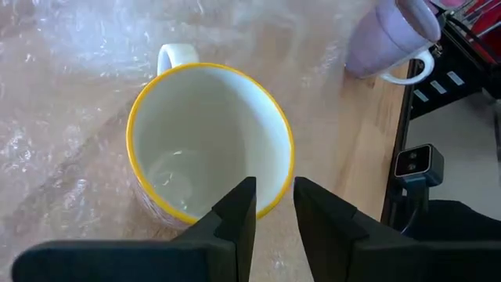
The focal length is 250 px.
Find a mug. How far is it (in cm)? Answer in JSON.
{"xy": [397, 30], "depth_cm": 30.4}
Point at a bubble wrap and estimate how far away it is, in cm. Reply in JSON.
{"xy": [81, 45], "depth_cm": 21.4}
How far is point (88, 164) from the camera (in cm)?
18.9
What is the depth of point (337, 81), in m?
0.358
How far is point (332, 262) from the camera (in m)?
0.069
